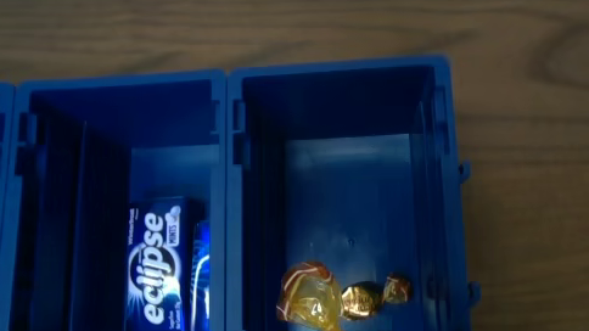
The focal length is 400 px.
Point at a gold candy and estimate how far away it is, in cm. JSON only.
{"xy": [363, 301], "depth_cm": 22.3}
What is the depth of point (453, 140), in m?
0.175
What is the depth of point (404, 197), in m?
0.251
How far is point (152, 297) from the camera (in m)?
0.222
